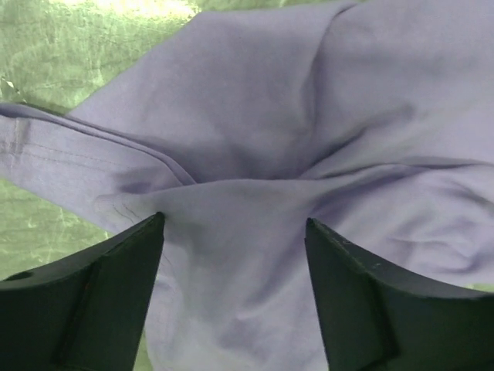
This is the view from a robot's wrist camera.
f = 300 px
(1) In a straight line, how far is the cloth located at (x=231, y=154) from the fingertips?
Solution: I'd put it at 43 mm.
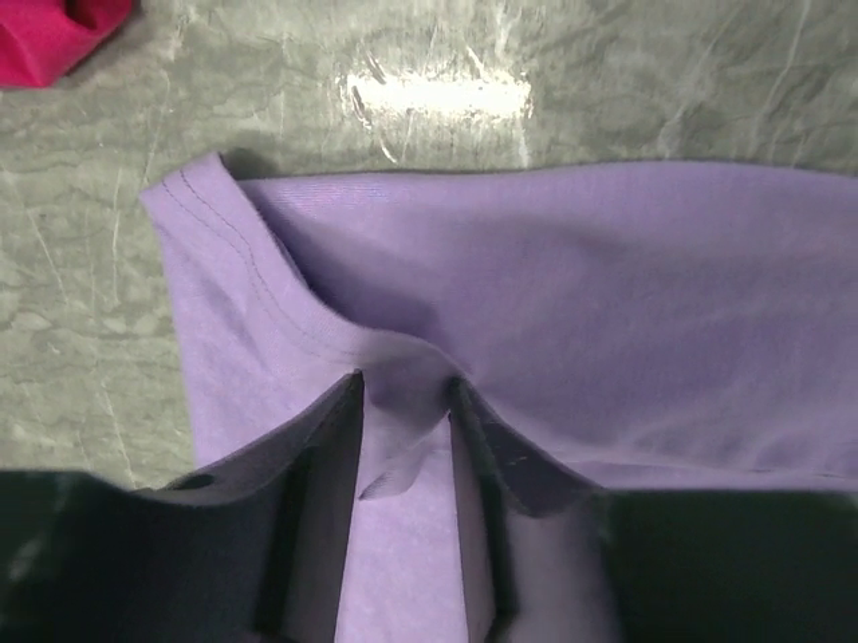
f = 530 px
(2) In a straight line, how far is the red shirt located at (x=47, y=34) from the fingertips?
Solution: I'd put it at 131 mm.
